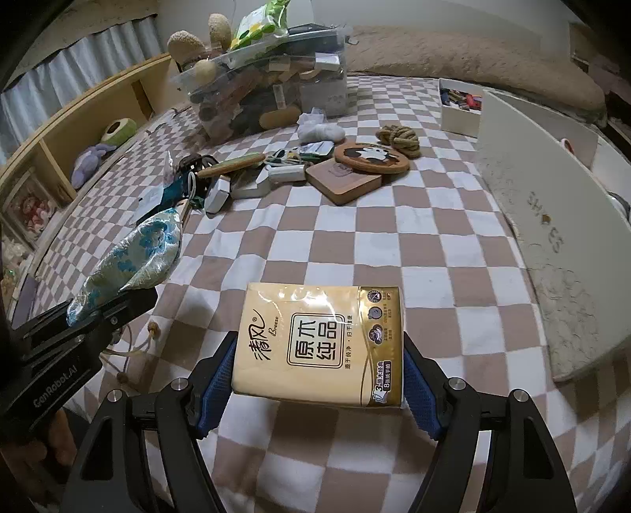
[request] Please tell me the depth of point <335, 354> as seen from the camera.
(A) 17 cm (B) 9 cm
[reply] (B)
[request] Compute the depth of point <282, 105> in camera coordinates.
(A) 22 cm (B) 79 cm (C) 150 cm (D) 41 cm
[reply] (D)
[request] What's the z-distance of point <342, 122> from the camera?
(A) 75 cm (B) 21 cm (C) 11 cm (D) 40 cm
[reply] (D)
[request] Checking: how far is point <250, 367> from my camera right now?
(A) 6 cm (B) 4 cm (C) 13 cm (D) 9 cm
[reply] (D)
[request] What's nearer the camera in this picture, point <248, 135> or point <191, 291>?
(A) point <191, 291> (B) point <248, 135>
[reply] (A)
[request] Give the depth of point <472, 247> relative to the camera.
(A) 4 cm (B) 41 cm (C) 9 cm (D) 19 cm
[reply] (D)
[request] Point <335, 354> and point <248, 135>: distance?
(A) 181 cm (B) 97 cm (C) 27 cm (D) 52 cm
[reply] (D)
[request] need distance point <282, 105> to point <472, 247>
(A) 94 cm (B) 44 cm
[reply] (B)
